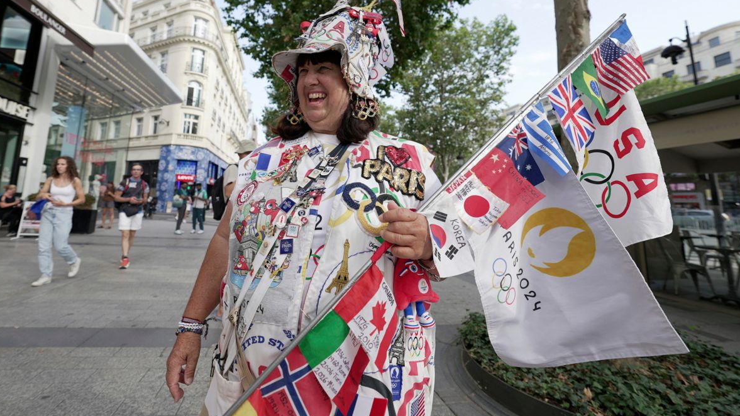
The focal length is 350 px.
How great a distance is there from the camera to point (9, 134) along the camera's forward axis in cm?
1039

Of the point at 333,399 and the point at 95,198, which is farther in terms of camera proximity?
the point at 95,198

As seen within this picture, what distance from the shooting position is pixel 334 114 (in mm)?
1482

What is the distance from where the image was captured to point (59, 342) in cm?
330

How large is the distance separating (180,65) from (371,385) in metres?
35.7

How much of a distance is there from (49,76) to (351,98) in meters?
14.7

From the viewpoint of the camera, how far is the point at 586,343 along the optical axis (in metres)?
1.22

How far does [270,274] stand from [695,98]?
572 centimetres

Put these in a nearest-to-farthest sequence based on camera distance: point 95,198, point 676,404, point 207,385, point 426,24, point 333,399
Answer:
point 333,399 → point 676,404 → point 207,385 → point 426,24 → point 95,198

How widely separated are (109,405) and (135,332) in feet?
4.61

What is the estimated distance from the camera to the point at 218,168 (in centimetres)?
3660

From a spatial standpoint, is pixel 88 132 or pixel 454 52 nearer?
pixel 88 132

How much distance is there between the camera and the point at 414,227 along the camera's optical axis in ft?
3.73

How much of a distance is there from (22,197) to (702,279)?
669 inches

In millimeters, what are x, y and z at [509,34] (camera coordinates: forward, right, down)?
(19532, 7904, -9805)

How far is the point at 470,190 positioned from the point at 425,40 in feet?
27.5

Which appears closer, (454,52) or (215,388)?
(215,388)

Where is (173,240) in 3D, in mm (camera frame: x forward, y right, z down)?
(10832, -6076, 1018)

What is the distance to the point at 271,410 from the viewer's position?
1092mm

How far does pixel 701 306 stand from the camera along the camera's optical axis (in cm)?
563

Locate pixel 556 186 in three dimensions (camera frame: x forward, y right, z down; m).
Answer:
(1.32, 0.71, -0.08)

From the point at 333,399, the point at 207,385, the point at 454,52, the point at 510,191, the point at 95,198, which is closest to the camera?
the point at 333,399

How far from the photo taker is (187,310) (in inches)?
56.5
